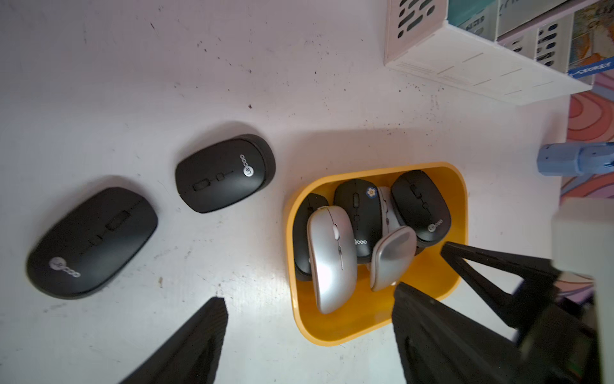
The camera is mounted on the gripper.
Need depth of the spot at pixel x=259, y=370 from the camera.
Around 10.3 in.
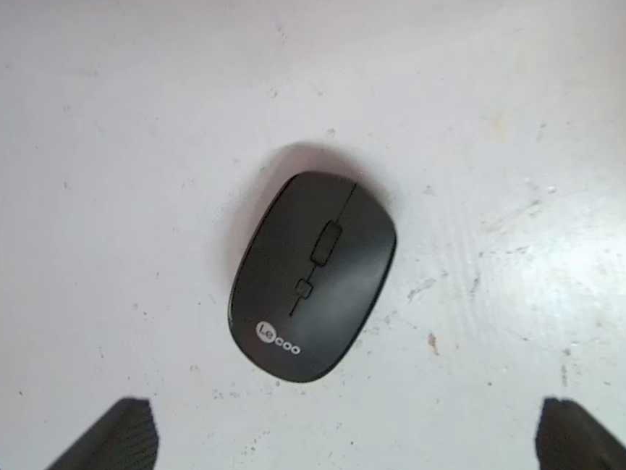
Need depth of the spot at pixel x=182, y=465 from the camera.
Around 12.6 in.
